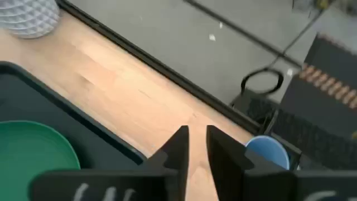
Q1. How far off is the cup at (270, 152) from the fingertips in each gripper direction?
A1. right 13.8 cm / down 12.8 cm / forward 15.2 cm

